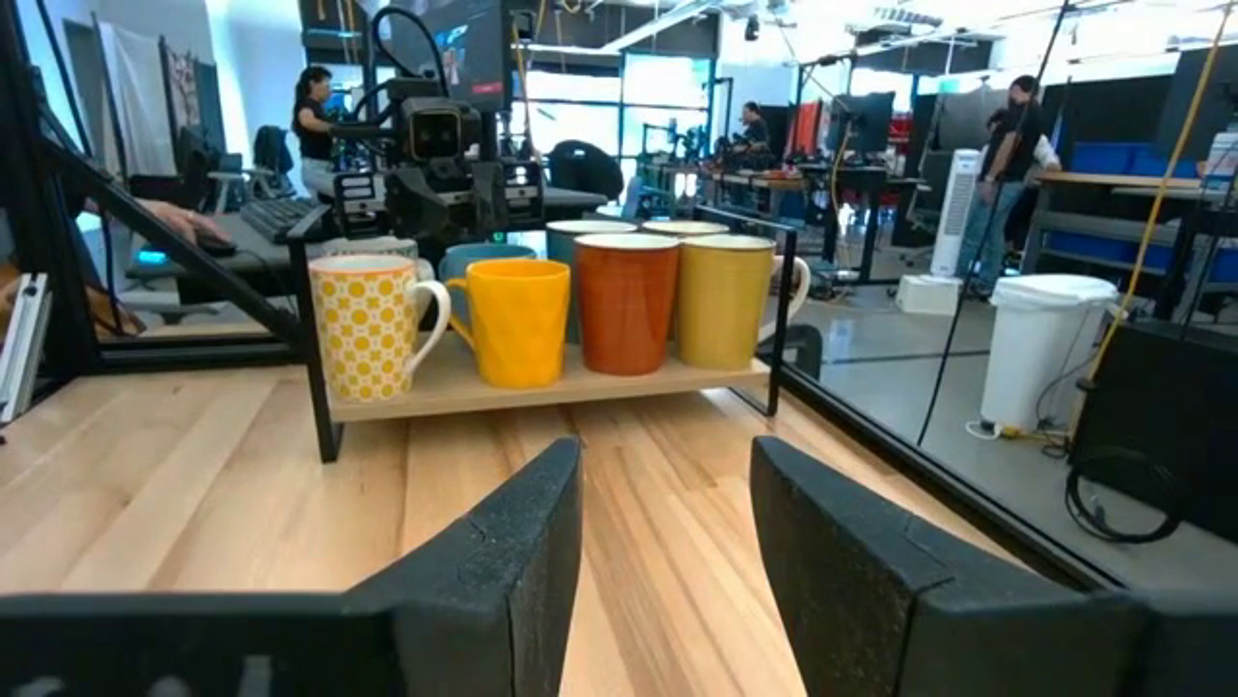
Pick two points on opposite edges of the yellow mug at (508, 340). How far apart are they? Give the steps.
True size ≈ 11.0 cm
Endpoints: (508, 260), (508, 388)
Apparent size = 388 − 260 = 128 px
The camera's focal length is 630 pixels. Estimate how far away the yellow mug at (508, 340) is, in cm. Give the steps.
Distance = focal length × true size ÷ apparent size = 630 × 11.0 ÷ 128 = 54.1 cm
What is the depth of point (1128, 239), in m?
3.655
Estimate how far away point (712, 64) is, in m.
4.989
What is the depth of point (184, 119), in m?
4.464
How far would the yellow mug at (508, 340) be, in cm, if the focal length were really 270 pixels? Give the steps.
Distance = focal length × true size ÷ apparent size = 270 × 11.0 ÷ 128 = 23.2 cm
